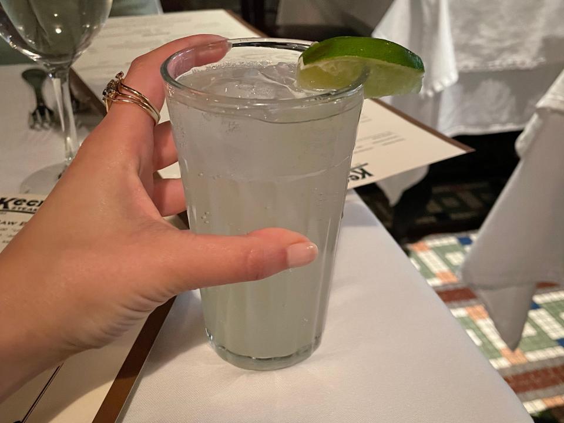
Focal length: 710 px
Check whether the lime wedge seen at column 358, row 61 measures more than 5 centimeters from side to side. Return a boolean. false
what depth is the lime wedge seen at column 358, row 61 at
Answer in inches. 10.3 inches.
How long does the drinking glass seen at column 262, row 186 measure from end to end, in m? Looks like 0.127 meters.
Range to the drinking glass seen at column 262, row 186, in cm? The camera is 26.3 centimeters from the drinking glass seen at column 262, row 186.
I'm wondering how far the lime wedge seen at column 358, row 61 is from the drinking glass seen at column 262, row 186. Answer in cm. Close to 5.8 centimeters.
